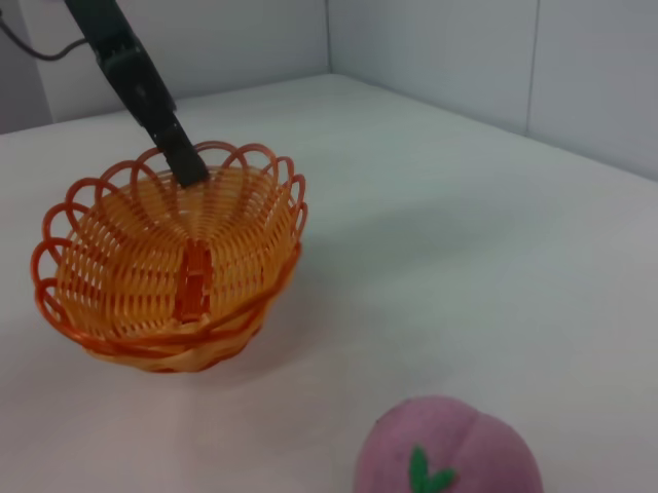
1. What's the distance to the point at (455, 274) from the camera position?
around 0.405 m
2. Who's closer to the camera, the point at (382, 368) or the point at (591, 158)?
the point at (382, 368)
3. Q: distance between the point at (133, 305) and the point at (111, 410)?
around 0.060 m
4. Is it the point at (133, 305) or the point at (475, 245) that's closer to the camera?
the point at (133, 305)
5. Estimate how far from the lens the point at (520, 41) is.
around 0.614 m
